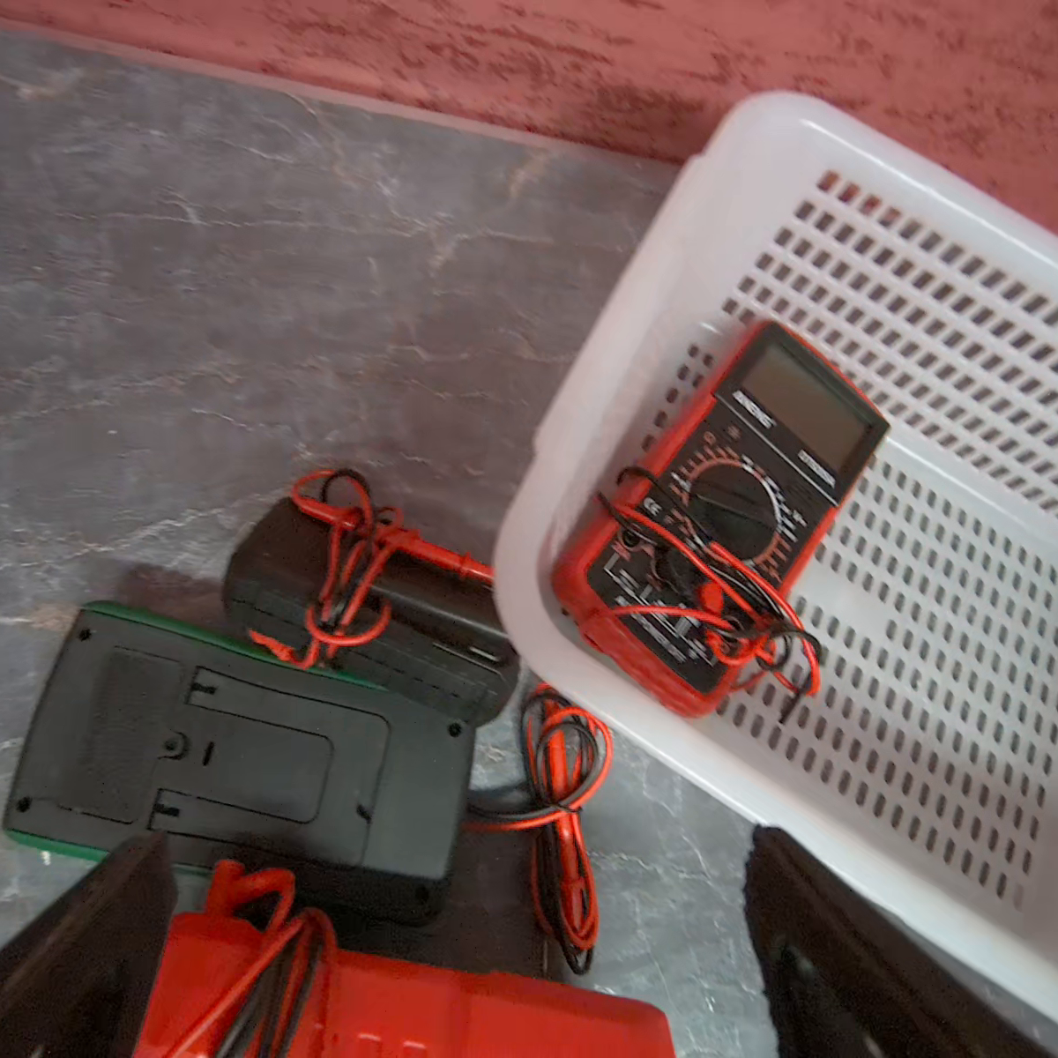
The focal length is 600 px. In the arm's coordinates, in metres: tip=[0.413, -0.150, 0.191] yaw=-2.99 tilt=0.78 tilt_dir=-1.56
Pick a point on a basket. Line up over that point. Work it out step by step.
Basket: pixel (1039, 765)
Going straight down, the gripper lands at: (403, 781)
Gap right in the image ≈ 0.321 m
Gap up in the image ≈ 0.000 m
Image right, in the arm's axes = (cos(yaw), sin(yaw)) = (cos(-2.99), sin(-2.99)) = (-0.989, -0.151)
Image up, in the arm's axes = (-sin(yaw), cos(yaw)) = (0.151, -0.989)
Move = gap right × image right + gap up × image up = 0.321 × (-0.989, -0.151) + 0.000 × (0.151, -0.989) = (-0.317, -0.048) m
Goal = tip + move = (0.413, -0.150) + (-0.317, -0.048) = (0.096, -0.198) m
Length of the move = √((-0.317)² + (-0.048)²) = 0.321 m
Lined up before moving (within 0.02 m)? 0.321 ≥ 0.02, so no
